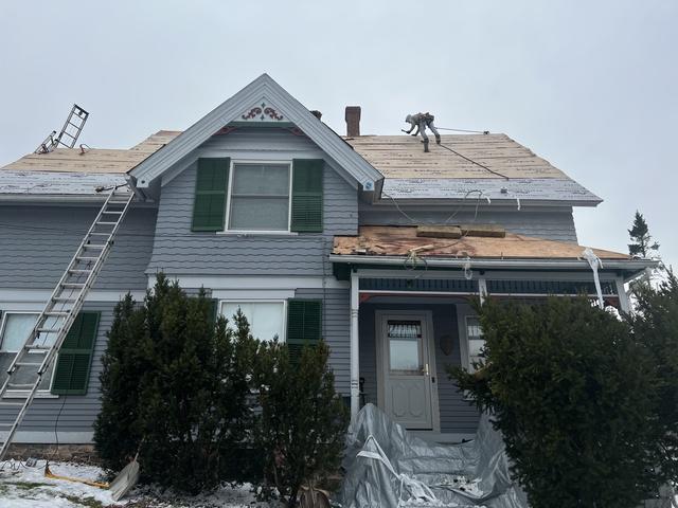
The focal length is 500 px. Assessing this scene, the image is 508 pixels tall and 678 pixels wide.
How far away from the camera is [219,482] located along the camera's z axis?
5.86m

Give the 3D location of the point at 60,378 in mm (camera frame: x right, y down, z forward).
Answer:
(-4699, 2104, 8445)

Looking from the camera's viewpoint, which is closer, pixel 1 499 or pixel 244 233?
pixel 1 499

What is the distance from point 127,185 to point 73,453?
4.86 meters

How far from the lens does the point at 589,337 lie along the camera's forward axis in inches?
199

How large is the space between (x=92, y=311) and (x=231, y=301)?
258cm

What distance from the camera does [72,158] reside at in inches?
460

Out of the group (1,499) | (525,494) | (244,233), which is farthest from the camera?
(244,233)

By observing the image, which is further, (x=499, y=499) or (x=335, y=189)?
(x=335, y=189)

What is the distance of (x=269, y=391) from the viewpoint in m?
5.64

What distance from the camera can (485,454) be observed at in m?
6.70

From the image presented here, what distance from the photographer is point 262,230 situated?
9.02 metres

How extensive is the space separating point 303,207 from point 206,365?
13.0 feet

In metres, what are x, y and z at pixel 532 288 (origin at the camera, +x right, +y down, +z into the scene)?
(3.17, 0.57, 8.20)

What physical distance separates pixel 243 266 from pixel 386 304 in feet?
9.01

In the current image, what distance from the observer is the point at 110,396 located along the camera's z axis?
591 cm

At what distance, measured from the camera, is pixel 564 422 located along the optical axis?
5016mm

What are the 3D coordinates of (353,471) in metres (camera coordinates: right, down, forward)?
(0.18, 2.73, 6.27)

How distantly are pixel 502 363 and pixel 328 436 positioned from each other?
6.79ft

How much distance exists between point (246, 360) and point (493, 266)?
4.13m

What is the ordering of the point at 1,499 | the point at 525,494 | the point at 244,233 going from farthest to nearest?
the point at 244,233 → the point at 525,494 → the point at 1,499

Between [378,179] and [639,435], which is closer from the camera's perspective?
[639,435]

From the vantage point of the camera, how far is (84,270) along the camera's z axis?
8.73m
